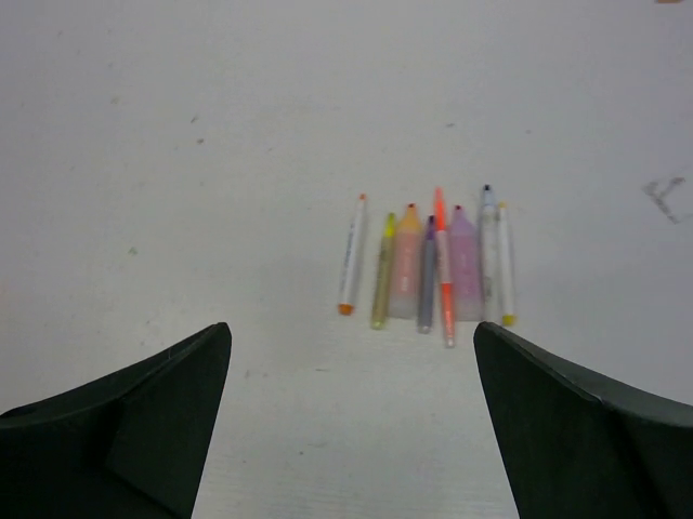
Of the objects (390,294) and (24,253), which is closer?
(390,294)

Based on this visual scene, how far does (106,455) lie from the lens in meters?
0.075

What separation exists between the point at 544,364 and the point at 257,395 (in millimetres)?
288

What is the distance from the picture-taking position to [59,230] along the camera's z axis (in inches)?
15.61

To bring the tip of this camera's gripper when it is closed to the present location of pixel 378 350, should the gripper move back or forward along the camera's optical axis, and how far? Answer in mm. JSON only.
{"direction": "forward", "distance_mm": 209}

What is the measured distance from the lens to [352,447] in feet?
1.106

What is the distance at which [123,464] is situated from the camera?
80mm

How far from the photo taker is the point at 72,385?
1.167 feet

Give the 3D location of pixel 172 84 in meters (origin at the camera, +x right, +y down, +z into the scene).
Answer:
(-0.190, -0.190, 0.440)

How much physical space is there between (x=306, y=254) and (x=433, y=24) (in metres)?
0.290

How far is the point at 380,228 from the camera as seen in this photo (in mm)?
389

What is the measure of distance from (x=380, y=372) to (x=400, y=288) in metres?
0.072

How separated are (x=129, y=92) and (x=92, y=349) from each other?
0.869 feet

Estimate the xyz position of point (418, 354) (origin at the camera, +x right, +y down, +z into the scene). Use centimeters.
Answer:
(5.3, 7.3, 35.6)

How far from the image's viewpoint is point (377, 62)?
44.3 centimetres

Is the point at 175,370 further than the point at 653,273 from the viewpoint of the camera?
No

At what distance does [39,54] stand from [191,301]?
33.8cm

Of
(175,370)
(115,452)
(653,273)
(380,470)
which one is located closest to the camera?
(115,452)

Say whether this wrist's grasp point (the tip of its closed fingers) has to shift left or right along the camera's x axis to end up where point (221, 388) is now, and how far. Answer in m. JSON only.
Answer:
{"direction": "left", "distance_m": 0.043}

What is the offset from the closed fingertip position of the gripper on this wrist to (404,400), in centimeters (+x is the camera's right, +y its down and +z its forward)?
(4.1, 9.1, 19.7)

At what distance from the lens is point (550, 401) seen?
9.2 cm

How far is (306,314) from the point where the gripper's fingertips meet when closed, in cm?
22.4

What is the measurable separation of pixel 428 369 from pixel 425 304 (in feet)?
0.176

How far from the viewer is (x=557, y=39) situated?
1.463 feet

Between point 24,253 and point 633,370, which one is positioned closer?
point 633,370

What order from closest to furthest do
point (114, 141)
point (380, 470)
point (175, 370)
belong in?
point (175, 370) < point (380, 470) < point (114, 141)

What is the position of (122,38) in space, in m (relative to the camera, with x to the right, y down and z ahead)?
(-0.254, -0.250, 0.461)
